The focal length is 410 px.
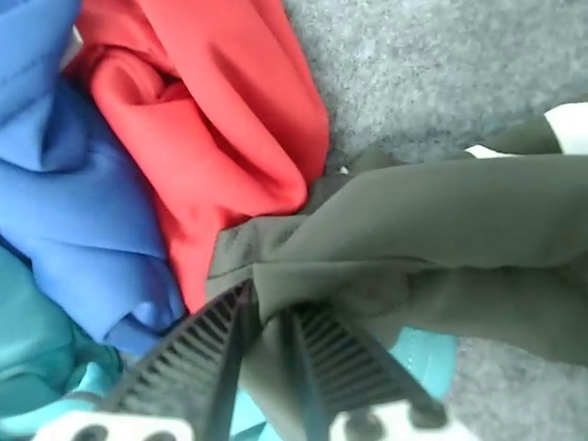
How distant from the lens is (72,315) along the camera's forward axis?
0.12m

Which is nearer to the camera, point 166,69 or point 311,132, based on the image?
point 166,69

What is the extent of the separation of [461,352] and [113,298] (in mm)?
130

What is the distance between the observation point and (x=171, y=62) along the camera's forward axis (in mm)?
120

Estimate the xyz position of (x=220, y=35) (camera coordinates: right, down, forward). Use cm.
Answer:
(-2.1, -5.4, 12.1)

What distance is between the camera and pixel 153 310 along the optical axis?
0.419 feet

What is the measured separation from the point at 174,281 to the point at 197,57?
69 millimetres

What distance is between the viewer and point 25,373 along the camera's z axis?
0.15 meters

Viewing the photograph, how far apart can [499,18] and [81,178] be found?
156 mm

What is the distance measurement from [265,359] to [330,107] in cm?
10.2

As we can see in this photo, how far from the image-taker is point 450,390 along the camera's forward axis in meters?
0.17

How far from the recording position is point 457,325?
145 mm

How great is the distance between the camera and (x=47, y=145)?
0.10 m

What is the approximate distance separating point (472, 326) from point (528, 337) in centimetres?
2.1

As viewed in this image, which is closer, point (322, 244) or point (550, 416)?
point (322, 244)

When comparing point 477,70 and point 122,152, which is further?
point 477,70

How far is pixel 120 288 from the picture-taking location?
119 mm

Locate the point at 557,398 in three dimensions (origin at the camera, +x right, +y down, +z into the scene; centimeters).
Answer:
(10.2, 6.8, 16.0)

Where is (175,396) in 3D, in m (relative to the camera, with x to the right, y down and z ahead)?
(-0.023, 0.034, 0.081)

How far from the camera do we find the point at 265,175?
0.12 m
